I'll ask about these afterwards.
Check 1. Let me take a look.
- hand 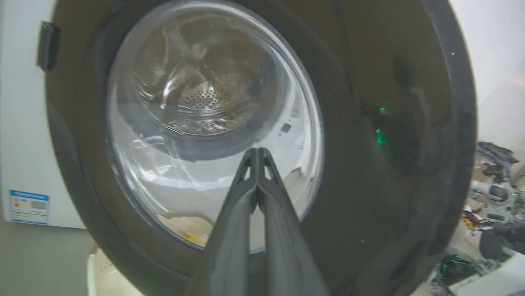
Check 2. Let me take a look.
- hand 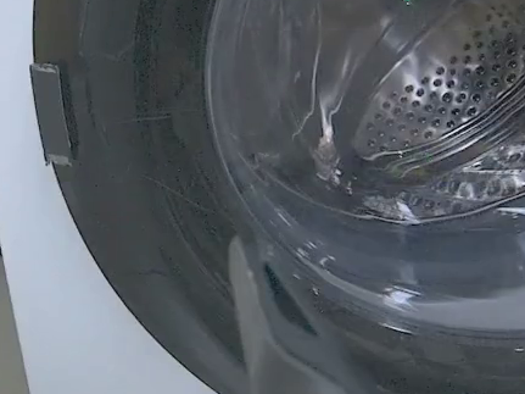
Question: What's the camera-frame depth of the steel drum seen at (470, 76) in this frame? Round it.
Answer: Roughly 0.42 m.

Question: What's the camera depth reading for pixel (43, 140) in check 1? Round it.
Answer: Somewhere near 0.35 m.

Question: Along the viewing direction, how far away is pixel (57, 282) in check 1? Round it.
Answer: Approximately 0.40 m.

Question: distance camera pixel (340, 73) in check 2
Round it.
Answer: 0.41 m, roughly.

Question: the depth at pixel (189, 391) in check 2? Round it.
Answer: Looks like 0.48 m.

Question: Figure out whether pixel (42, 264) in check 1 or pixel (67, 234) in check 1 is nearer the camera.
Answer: Pixel (42, 264) in check 1, I think.

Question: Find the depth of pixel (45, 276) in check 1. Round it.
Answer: It's about 0.40 m away.

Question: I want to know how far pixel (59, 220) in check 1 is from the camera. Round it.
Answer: It's about 0.46 m away.

